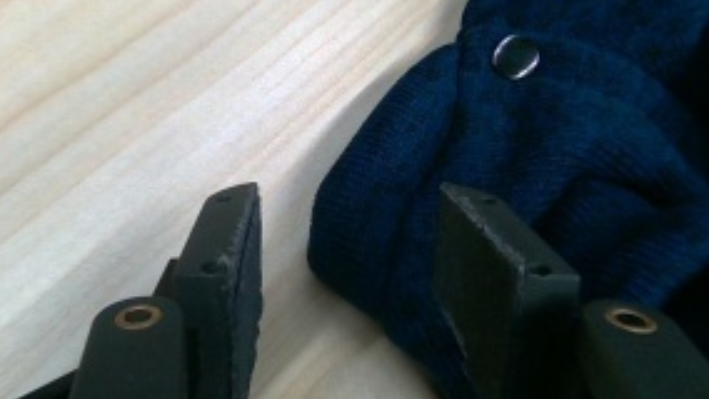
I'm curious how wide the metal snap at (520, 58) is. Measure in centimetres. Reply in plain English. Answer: About 1.2 cm.
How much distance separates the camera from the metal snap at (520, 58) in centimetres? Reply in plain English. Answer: Estimated at 14.7 cm.
